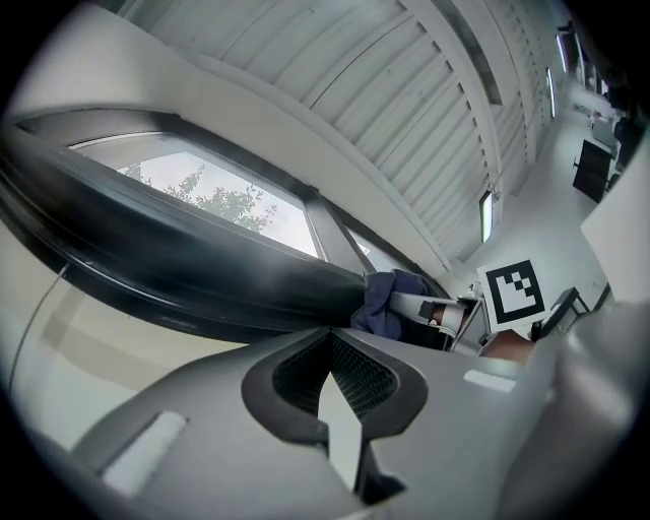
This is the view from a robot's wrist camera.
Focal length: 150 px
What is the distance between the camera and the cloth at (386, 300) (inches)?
7.7
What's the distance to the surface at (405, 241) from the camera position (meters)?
1.512
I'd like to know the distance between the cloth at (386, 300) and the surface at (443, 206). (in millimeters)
2132
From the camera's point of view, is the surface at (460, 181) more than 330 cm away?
No.
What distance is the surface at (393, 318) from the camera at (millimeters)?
188
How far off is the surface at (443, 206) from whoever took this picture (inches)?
64.5
